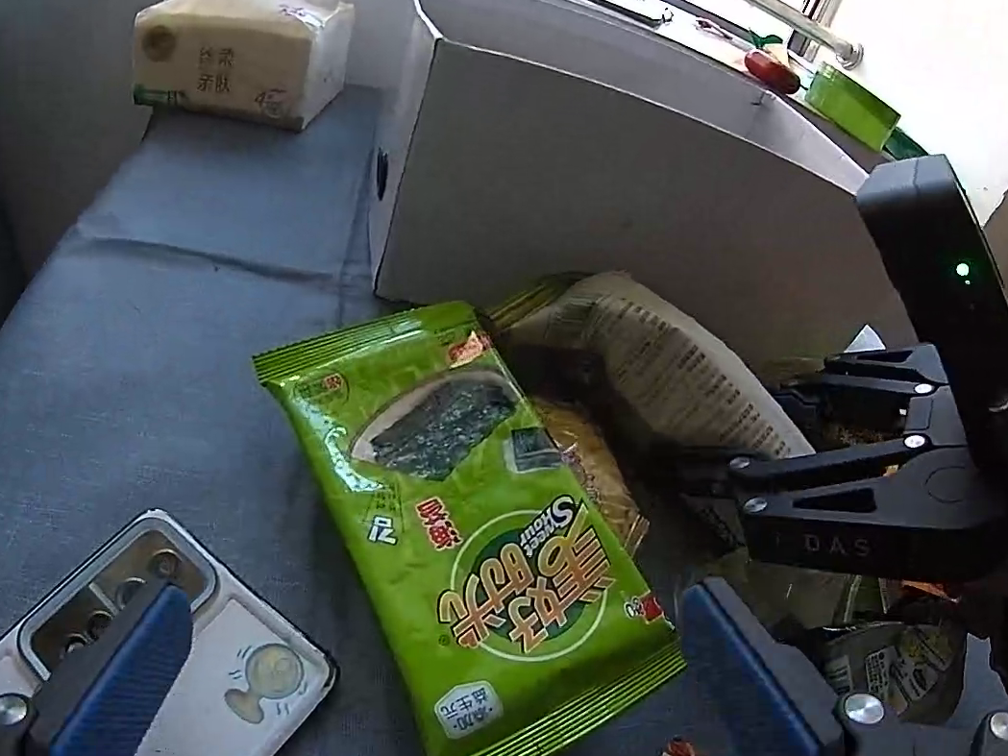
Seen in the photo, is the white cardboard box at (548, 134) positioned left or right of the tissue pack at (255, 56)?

right

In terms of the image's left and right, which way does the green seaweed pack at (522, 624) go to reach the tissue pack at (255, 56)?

left

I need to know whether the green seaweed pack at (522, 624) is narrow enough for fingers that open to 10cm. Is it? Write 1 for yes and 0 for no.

1

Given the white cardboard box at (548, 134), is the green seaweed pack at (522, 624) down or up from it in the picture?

down

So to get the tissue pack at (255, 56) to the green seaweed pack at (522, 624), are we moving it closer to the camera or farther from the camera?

closer

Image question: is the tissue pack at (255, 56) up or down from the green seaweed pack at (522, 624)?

up

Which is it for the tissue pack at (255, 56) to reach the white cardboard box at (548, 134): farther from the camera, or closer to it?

closer

